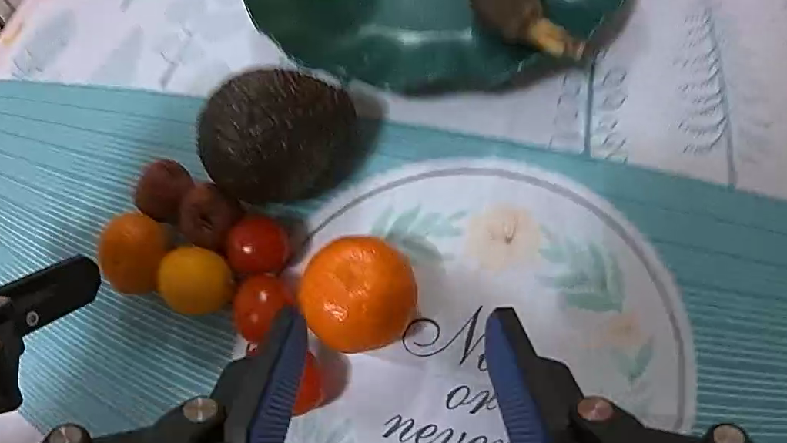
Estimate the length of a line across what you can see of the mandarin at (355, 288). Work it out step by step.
True size: about 4.4 cm
Endpoints: (336, 239), (379, 348)
Size in the image = sqrt((379 - 336)^2 + (348 - 239)^2) = 117 px
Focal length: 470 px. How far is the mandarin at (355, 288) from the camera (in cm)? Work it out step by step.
Distance from the camera = focal length * true size / size in the image = 470 * 4.4 / 117 = 17.7 cm
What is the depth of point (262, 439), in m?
0.075
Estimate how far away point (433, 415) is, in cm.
17.6
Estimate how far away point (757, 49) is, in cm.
21.5
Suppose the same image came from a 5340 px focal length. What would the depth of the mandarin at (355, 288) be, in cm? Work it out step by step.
Distance from the camera = focal length * true size / size in the image = 5340 * 4.4 / 117 = 200.8 cm
